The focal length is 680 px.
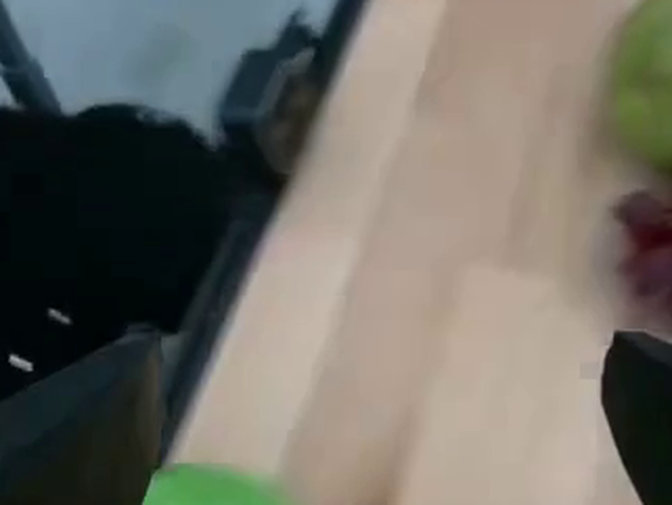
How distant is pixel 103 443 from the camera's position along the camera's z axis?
0.266 ft

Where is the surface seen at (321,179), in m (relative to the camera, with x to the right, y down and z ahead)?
(-0.008, -0.037, 0.335)

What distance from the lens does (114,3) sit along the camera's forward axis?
1479mm

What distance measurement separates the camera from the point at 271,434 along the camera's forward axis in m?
0.277

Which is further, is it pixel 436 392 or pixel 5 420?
pixel 436 392

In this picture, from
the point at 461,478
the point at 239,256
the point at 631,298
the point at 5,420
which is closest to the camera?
the point at 5,420

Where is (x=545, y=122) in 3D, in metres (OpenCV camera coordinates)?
(0.101, -0.063, 0.329)

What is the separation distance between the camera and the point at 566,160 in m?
0.316

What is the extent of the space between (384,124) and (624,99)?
0.114 metres

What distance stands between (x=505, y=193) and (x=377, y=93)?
0.298ft

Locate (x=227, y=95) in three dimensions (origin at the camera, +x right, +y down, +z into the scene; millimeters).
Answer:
(-49, -71, 301)

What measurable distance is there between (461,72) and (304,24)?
0.090 meters

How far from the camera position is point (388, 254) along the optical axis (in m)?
0.308

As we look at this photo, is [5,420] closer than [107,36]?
Yes

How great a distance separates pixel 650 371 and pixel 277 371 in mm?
212

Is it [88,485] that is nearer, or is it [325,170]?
[88,485]

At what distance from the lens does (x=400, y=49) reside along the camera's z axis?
368 mm

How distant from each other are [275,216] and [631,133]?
0.539 ft

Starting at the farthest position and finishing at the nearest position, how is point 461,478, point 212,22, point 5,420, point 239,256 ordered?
point 212,22
point 239,256
point 461,478
point 5,420

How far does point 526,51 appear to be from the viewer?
0.352 metres

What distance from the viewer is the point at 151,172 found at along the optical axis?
14.83 inches

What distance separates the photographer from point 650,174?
305 millimetres

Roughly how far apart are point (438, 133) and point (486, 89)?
0.120 ft
